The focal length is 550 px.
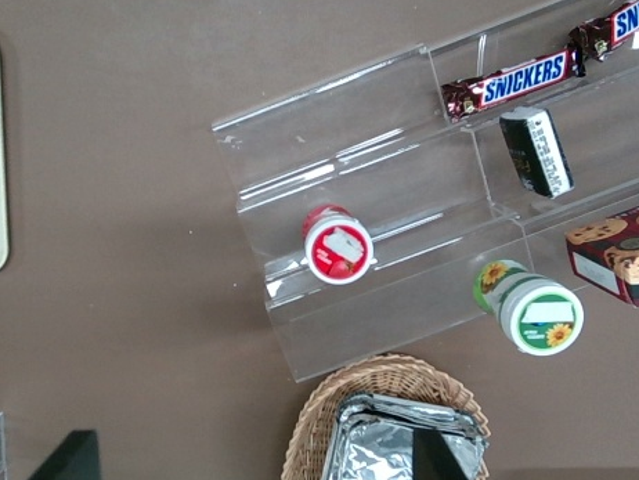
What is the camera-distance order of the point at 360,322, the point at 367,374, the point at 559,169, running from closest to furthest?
the point at 559,169, the point at 360,322, the point at 367,374

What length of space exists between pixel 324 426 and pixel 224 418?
0.118 meters

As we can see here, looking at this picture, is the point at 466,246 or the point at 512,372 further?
the point at 512,372

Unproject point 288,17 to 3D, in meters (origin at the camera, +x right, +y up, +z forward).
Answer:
(-0.031, 0.220, 0.544)

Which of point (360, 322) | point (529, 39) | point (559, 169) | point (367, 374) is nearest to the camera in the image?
point (559, 169)

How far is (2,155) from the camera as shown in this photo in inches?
21.88

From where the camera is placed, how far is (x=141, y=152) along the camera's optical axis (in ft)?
1.857

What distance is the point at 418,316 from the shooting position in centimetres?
50.5

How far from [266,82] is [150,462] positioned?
460 mm

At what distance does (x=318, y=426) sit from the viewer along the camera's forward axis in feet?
2.049

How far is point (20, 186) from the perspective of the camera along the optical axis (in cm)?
56.6

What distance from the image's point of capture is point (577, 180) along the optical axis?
59.2 centimetres

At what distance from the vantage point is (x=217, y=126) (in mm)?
561

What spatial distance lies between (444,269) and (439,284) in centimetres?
1.5

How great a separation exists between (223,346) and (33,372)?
0.220 metres

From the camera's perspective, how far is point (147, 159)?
1.865 ft

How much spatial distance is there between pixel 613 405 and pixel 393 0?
526mm

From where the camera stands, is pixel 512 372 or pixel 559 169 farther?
pixel 512 372

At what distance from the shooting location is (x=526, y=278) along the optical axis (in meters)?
0.387

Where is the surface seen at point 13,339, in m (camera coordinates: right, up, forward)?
(-0.345, -0.112, 0.606)

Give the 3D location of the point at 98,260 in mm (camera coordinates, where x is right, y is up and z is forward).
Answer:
(-241, -23, 589)

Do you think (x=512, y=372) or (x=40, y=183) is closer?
(x=40, y=183)

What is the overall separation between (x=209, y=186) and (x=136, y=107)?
0.108 m
